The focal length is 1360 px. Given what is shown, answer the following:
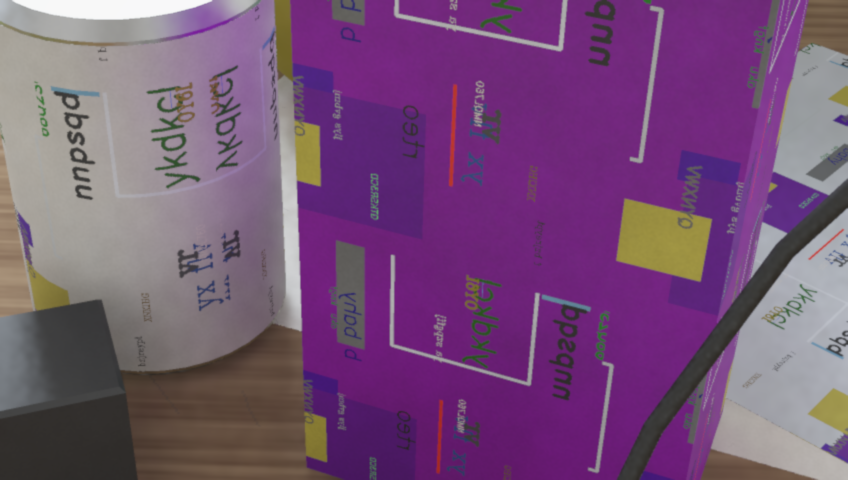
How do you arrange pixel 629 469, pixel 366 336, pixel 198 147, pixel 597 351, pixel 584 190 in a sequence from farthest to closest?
pixel 198 147, pixel 366 336, pixel 597 351, pixel 584 190, pixel 629 469

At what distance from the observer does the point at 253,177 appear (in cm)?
35.9

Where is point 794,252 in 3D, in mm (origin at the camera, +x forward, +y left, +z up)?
(204, -55, -2)

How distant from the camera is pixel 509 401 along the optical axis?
312 mm

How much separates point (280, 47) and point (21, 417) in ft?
0.657

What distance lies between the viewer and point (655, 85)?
254mm

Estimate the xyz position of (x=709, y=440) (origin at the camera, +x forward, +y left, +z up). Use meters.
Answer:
(0.349, -0.073, -0.051)

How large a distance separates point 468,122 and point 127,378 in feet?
0.502

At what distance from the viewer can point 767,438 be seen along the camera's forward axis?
36.6 cm

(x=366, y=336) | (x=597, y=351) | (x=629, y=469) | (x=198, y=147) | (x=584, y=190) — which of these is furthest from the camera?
(x=198, y=147)

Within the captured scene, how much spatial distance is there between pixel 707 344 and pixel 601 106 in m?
0.066

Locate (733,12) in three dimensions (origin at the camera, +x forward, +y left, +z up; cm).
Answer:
(24.0, -5.5, 4.0)

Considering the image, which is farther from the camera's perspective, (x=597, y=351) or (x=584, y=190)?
(x=597, y=351)

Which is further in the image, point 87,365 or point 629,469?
point 87,365

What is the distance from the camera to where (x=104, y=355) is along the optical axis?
331 millimetres

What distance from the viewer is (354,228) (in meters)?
0.301

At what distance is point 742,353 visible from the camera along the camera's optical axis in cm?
39.5

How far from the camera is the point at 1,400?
0.317 meters

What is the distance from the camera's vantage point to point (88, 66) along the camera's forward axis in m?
0.319

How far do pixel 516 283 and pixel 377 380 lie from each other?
51mm

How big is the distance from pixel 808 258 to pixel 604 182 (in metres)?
0.186

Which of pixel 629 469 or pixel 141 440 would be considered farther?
pixel 141 440

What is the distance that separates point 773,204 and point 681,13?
0.228 meters
